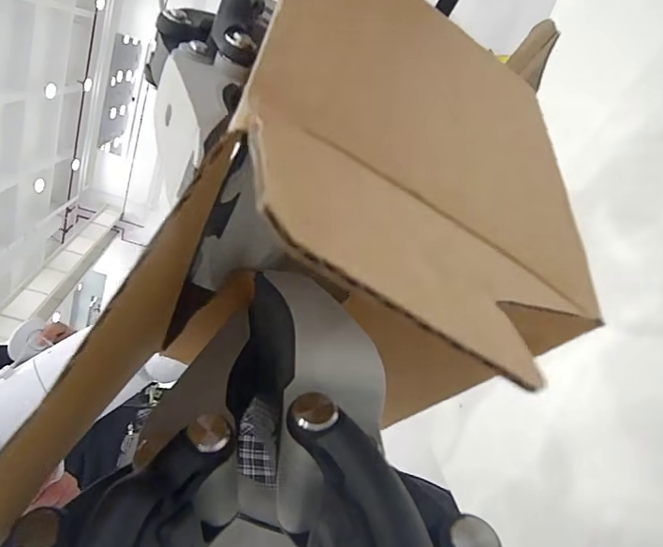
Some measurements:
What's the depth of the point at <218, 508> in this frame?
80 millimetres
what depth is the point at <268, 284> at
112 millimetres
I need to know: is the point at <36, 22> over 3300 millimetres from the camera?
Yes
Check if the point at <112, 110> is closer to camera than the point at <271, 295>.
No
